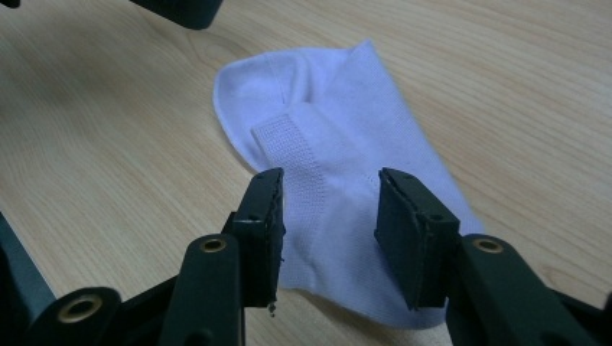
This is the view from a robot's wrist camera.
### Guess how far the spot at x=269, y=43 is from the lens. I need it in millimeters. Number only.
180

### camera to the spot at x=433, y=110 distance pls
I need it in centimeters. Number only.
15.1

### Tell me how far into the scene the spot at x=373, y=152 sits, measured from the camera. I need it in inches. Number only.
4.6

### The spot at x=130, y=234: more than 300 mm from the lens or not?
no

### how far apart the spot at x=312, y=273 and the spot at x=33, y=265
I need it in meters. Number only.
0.123

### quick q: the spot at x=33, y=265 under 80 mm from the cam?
no

